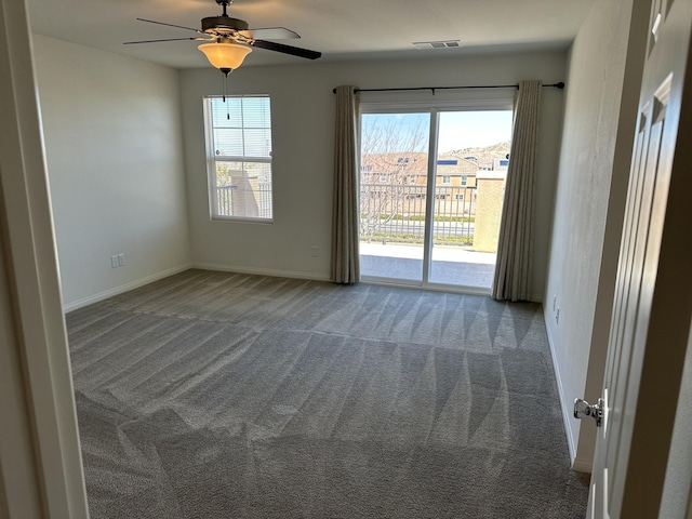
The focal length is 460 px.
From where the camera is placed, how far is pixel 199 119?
5.73 meters

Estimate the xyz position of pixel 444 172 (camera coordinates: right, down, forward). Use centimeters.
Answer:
(109, -96, 507)

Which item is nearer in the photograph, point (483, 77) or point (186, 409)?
point (186, 409)

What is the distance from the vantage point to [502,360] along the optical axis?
3.50 meters

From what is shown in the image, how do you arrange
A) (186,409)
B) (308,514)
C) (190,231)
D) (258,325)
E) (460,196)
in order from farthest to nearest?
(190,231) > (460,196) > (258,325) > (186,409) > (308,514)

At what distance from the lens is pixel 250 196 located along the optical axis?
19.2 ft

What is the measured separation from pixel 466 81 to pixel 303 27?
6.33ft

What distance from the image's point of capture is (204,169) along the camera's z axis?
5.87 metres

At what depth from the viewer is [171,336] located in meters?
3.88

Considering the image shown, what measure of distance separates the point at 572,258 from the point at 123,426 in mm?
2920

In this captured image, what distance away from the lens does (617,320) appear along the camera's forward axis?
106 centimetres

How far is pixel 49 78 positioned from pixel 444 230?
4.14m

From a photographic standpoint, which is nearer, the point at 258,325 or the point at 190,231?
the point at 258,325

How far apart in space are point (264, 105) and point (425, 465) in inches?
178

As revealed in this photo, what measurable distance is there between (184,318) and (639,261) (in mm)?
4110

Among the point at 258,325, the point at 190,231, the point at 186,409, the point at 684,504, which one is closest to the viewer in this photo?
the point at 684,504

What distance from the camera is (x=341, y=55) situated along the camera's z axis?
4703 mm

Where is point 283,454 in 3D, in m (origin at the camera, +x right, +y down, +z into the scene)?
(-0.32, 1.01, 2.37)

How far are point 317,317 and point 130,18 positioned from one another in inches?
113

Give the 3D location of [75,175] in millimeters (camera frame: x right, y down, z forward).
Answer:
(-2608, -807, 4422)

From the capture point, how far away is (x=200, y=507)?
202 cm

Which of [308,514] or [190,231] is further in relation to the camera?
[190,231]

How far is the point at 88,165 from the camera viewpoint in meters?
4.55
